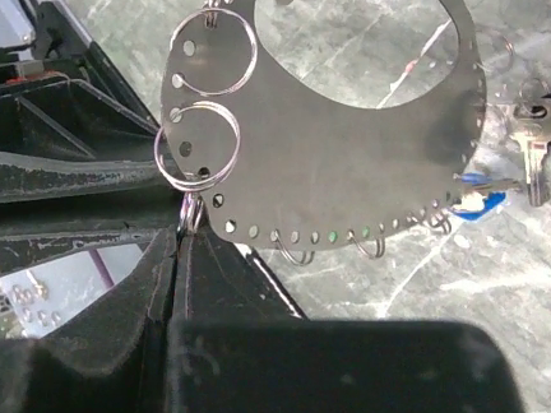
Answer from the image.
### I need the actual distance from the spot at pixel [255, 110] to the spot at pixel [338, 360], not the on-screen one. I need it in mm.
131 millimetres

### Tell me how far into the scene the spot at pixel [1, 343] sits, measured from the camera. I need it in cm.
3.2 centimetres

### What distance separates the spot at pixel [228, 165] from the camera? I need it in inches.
6.0 inches

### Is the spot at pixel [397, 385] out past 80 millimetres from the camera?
No

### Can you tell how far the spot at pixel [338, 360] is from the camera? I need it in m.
0.033 metres

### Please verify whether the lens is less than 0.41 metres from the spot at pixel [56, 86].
Yes

